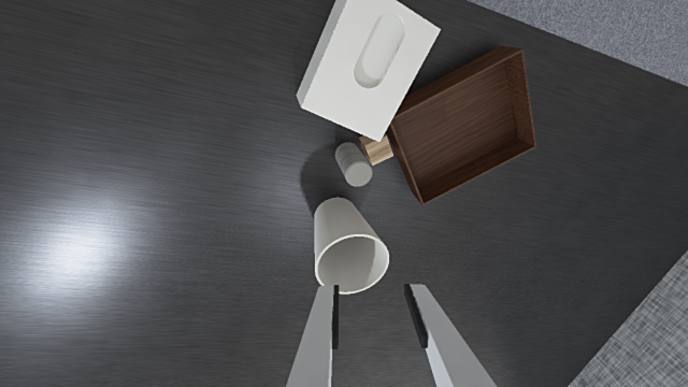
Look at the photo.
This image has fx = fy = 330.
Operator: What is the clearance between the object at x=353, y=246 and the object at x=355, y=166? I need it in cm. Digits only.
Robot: 4.3
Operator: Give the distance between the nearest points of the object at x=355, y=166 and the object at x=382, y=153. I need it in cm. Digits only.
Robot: 0.6
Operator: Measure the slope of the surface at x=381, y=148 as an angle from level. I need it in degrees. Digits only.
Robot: 0
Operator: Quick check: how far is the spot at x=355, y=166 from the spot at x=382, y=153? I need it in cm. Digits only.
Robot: 5.8
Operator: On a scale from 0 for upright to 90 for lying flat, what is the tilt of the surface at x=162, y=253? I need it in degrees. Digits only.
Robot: 90
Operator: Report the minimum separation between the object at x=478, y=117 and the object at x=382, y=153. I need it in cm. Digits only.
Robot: 0.7
